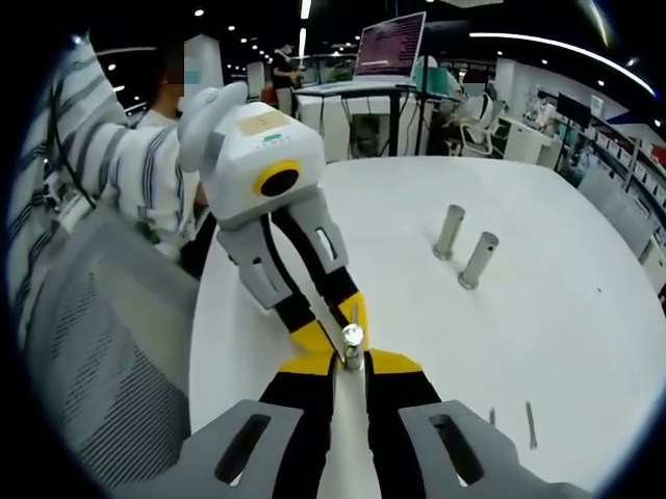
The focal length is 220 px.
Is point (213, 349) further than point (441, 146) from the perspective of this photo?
No

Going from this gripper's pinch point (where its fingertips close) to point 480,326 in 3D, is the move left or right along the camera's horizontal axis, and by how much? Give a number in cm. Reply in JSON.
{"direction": "right", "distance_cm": 13.1}

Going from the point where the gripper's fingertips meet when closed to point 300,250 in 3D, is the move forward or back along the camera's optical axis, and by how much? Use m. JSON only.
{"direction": "forward", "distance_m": 0.040}

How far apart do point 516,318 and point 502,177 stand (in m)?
0.431

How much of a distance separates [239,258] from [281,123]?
0.088m

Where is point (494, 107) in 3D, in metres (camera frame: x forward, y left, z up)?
(1.401, -1.473, 1.428)

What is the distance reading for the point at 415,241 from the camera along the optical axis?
0.268m

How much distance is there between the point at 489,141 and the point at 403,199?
203.5 cm

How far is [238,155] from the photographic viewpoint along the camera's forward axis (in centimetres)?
8.5

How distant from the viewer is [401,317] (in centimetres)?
19.6

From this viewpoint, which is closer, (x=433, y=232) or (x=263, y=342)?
(x=263, y=342)

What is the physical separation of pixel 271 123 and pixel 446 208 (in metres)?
0.306

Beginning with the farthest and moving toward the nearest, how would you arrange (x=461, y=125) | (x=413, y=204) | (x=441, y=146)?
(x=441, y=146) > (x=461, y=125) > (x=413, y=204)

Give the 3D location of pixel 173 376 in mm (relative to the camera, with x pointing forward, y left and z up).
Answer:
(145, 170, -123)

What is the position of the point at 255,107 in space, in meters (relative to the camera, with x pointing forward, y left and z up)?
(0.094, 0.048, 0.080)

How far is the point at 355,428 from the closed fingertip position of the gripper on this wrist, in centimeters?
6.9

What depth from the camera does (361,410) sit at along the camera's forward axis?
0.138m

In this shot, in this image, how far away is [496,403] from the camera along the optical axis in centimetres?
12.3

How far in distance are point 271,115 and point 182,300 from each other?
0.221 metres

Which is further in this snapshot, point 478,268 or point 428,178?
point 428,178

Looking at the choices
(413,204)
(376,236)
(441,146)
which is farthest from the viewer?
(441,146)

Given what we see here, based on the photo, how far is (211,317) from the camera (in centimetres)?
19.6

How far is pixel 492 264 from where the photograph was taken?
0.236 meters

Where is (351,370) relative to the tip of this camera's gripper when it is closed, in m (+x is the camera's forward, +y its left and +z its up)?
(0.037, -0.002, -0.033)

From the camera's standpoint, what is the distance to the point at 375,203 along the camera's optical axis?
332mm

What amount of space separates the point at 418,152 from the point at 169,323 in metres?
2.139

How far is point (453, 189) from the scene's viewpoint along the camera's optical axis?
14.46 inches
